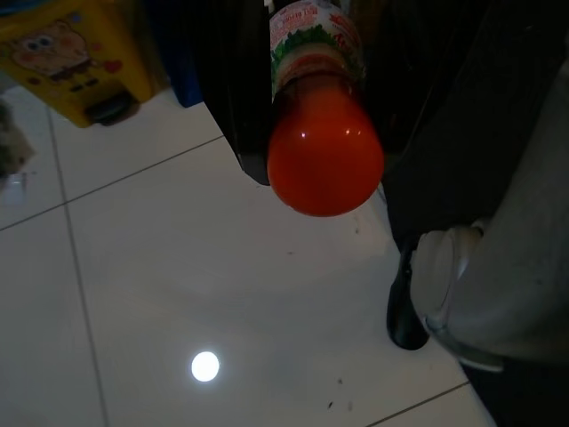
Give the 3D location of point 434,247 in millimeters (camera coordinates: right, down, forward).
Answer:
(141, 36, 340)

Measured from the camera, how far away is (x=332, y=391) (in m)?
0.59

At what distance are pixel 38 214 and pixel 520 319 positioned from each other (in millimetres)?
794

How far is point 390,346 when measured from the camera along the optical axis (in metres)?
0.61

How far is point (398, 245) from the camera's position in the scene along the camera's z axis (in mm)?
630

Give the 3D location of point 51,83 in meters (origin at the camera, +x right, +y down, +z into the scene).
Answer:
(-0.386, -0.208, 0.592)

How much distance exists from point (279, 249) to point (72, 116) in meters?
0.48

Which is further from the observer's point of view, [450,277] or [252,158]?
[450,277]

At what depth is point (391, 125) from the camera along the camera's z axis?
0.245 ft

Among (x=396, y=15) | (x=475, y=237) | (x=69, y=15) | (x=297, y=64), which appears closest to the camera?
(x=396, y=15)

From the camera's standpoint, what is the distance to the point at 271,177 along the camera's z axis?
0.08 meters

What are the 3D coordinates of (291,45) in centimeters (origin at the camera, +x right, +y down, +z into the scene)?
(0.2, -4.5, 9.9)

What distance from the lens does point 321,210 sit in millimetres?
79

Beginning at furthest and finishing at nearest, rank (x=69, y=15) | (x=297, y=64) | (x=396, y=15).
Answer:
(x=69, y=15), (x=297, y=64), (x=396, y=15)

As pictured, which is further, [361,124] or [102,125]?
[102,125]

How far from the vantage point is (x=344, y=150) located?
69mm

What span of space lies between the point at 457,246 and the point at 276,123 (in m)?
0.26

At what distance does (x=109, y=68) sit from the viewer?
2.064 feet

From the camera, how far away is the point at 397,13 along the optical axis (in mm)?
65

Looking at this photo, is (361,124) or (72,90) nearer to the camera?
(361,124)

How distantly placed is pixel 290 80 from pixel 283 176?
0.03 metres

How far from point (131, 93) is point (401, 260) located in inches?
23.57

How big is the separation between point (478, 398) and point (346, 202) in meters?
0.63
